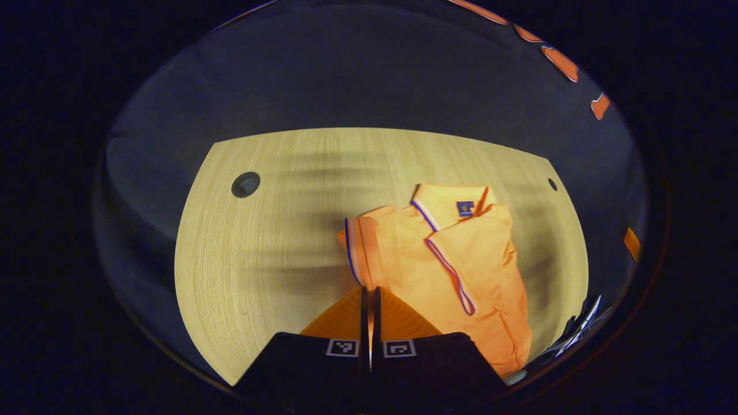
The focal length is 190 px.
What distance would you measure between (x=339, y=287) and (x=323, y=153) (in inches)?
9.88

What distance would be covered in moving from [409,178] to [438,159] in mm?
89

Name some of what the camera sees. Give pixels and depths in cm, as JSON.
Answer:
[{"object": "orange polo shirt", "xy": [455, 271], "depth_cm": 21.9}, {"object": "wooden counter", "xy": [259, 259], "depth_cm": 21.7}]

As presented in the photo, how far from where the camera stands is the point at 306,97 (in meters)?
0.246

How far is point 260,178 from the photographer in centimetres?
27.6

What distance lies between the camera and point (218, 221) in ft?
0.766

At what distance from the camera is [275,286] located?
20.2cm

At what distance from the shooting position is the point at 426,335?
7.3 cm

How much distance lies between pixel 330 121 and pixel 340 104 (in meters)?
0.052

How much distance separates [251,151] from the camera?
304 millimetres

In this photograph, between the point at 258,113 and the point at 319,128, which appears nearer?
the point at 258,113

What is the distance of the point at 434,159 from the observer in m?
0.324

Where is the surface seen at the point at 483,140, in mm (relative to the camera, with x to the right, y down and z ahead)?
(291, -210, 374)

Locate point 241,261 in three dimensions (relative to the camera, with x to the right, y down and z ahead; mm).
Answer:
(-185, 80, 211)

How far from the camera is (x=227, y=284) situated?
19.1cm

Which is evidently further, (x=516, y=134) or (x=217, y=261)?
(x=516, y=134)

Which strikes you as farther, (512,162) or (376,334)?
(512,162)

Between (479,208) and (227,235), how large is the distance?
419 millimetres
